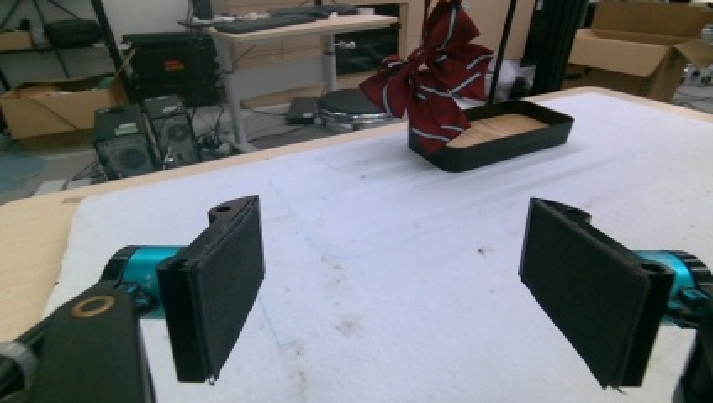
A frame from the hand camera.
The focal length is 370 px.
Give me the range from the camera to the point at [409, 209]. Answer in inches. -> 13.6 inches
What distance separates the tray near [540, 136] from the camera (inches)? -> 17.2 inches
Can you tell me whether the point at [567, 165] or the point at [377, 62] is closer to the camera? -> the point at [567, 165]
